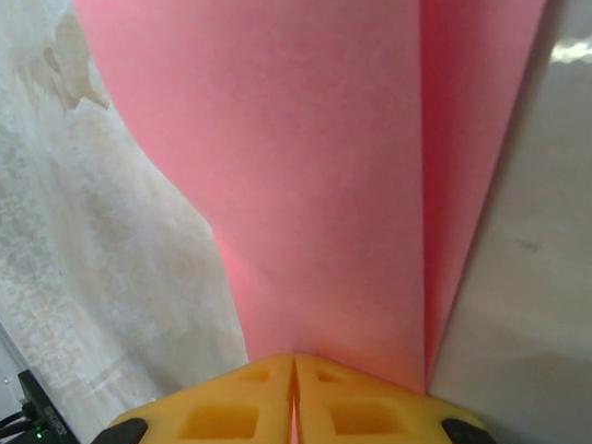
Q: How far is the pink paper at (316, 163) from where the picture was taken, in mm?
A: 72 millimetres
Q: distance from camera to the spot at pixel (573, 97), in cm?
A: 4.4 centimetres
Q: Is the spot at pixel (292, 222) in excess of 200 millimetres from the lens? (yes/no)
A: No
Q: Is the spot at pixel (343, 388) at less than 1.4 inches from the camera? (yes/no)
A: No
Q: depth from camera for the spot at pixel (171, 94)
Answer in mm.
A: 93 millimetres
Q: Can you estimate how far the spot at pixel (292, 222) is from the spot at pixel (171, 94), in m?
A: 0.041 metres
